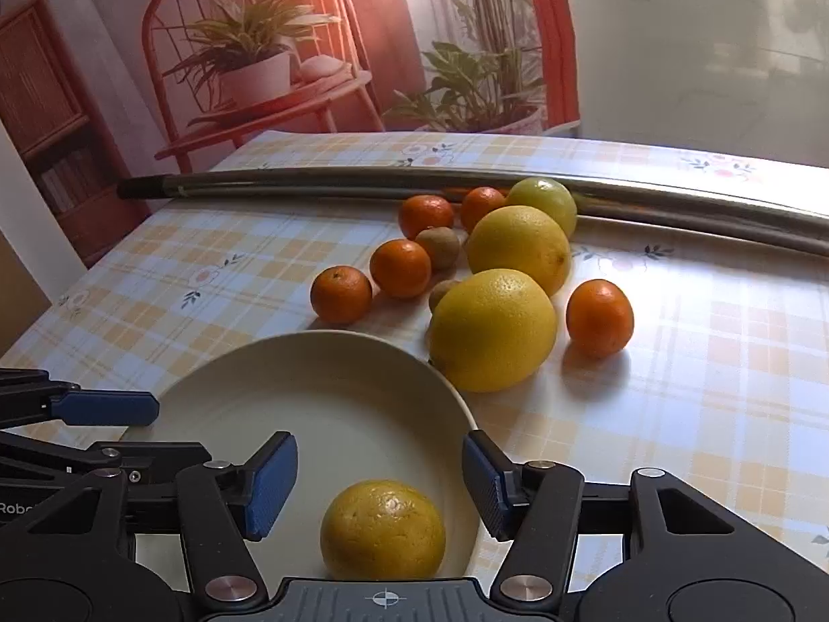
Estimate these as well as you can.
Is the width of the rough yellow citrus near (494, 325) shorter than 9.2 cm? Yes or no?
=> yes
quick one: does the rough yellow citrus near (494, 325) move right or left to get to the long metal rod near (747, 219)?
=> right
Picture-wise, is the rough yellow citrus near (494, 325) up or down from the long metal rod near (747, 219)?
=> down
